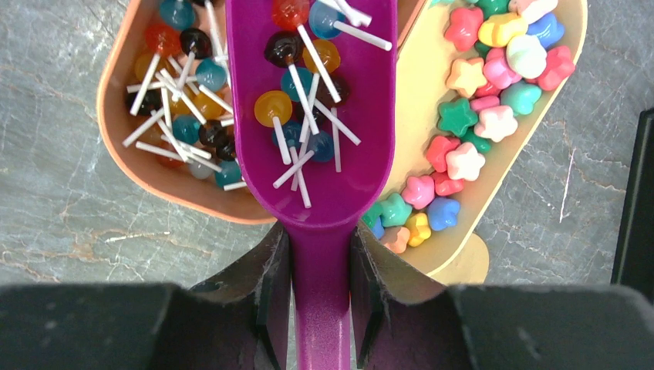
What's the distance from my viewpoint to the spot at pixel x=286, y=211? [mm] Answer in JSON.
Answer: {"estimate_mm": 124}
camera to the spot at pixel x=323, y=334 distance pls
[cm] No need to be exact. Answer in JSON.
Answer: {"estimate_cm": 13}
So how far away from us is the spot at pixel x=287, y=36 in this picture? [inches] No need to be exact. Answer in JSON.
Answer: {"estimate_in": 5}
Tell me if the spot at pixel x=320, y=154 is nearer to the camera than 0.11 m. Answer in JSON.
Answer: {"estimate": false}
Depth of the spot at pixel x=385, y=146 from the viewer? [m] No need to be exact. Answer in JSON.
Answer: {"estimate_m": 0.13}
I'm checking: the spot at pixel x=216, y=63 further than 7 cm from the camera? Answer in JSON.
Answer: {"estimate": true}
